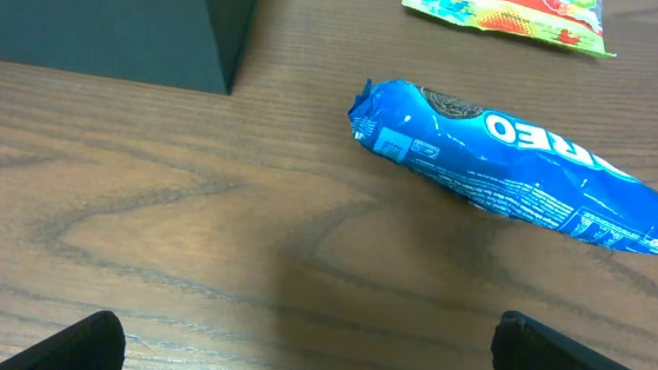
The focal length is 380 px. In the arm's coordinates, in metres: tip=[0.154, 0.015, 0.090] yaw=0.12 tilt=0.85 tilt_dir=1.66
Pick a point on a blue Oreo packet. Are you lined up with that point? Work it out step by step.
Blue Oreo packet: pixel (517, 169)
Spot straight below the gripper: (298, 356)
Gap right in the image ≈ 0.108 m
Gap up in the image ≈ 0.087 m
Image right, in the arm's axes = (cos(yaw), sin(yaw)) = (cos(0.12), sin(0.12)) = (0.993, 0.120)
Image up, in the arm's axes = (-sin(yaw), cos(yaw)) = (-0.120, 0.993)
Move = gap right · image right + gap up · image up = 0.108 · (0.993, 0.120) + 0.087 · (-0.120, 0.993) = (0.097, 0.099) m
New position = tip + move = (0.154, 0.015) + (0.097, 0.099) = (0.251, 0.114) m
Distance to move = √(0.097² + 0.099²) = 0.139 m
Lined up (within 0.02 m)? 0.139 ≥ 0.02, so no
